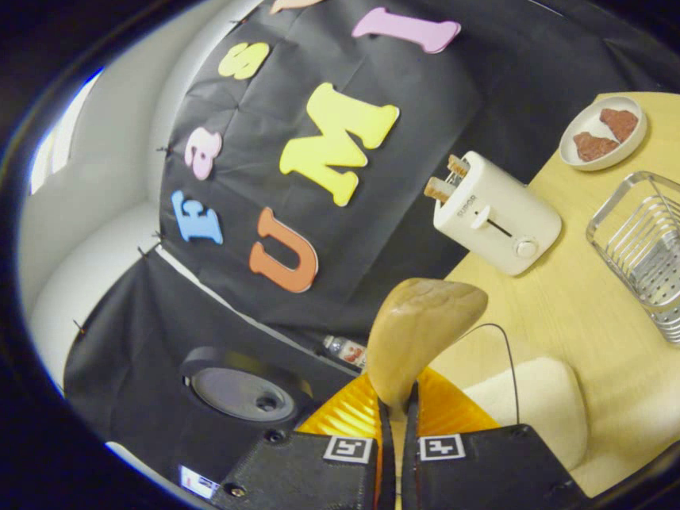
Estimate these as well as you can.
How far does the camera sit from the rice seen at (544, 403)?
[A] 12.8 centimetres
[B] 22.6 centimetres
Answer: [A] 12.8 centimetres
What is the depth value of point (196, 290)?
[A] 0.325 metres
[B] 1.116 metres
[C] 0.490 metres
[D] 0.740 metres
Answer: [B] 1.116 metres
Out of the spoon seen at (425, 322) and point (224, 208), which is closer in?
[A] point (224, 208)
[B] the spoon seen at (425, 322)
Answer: [B] the spoon seen at (425, 322)
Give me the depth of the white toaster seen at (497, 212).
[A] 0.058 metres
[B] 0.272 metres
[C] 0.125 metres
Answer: [B] 0.272 metres
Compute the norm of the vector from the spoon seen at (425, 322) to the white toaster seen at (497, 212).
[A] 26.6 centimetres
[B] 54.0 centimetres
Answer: [A] 26.6 centimetres
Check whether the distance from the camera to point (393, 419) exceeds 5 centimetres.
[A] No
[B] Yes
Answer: [B] Yes
